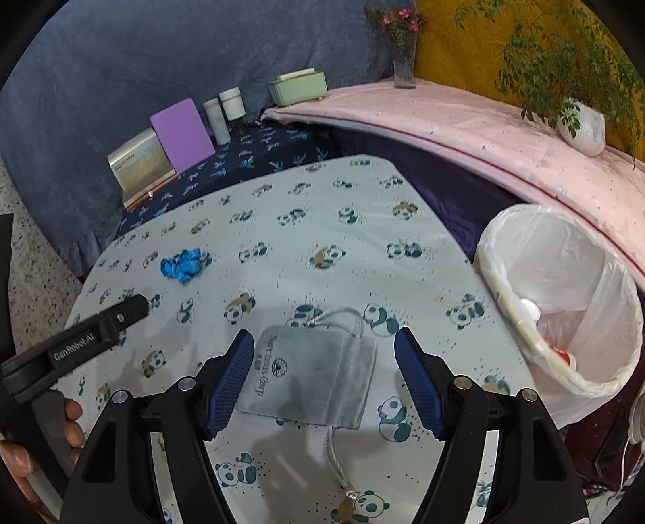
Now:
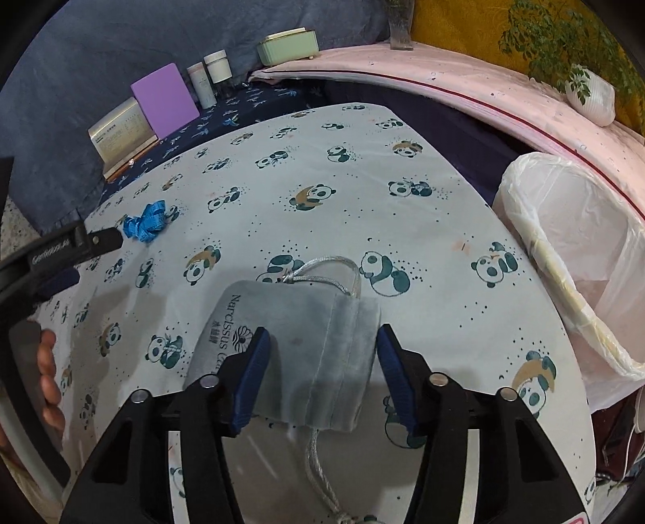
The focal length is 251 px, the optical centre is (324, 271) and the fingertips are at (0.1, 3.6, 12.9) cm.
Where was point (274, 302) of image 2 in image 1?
[301, 341]
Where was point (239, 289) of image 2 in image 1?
[275, 331]
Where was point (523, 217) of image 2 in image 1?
[491, 273]
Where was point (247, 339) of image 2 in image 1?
[283, 367]
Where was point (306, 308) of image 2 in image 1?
[324, 345]
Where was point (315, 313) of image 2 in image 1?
[331, 348]
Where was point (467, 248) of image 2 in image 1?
[444, 300]
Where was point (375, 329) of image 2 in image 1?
[371, 359]
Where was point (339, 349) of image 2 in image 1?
[347, 373]
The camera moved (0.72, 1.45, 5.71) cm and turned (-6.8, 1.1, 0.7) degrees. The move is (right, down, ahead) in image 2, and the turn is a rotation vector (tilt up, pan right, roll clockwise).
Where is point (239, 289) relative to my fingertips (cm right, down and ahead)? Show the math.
Match in image 1: (275, 331)
Lens distortion: small
Without the rotation = (275, 331) rotated by (6.8, -1.1, -0.7) degrees = (272, 301)
Disparity in x = 272 - 239 = 33 px
Pixels from centre = 272 - 324 = -52 px
Depth = (focal length * move right - pixels from centre * move ahead) / disparity = (251 * 0.72 - (-52) * 5.71) / 33 = (180.72 - (-296.92)) / 33 = 477.64 / 33 = 14.5 cm
Right of the camera ≈ -5.1 cm
Down from the camera ≈ 1.1 cm
Offset = (right, down, depth) - fingertips = (-5.1, 1.1, 14.5) - (0.1, 3.6, 12.9) = (-5.2, -2.5, 1.6) cm
Between the fingers? no
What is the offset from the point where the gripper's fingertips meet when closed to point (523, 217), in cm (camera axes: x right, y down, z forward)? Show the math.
Match in image 1: (491, 273)
Lens distortion: too large to triangulate
Depth by eye ≈ 12.8 cm
Right of the camera ≈ 13.6 cm
Down from the camera ≈ -3.6 cm
Offset = (right, down, depth) - fingertips = (13.6, -3.6, 12.8) - (0.1, 3.6, 12.9) = (13.5, -7.2, -0.1) cm
Between the fingers? no
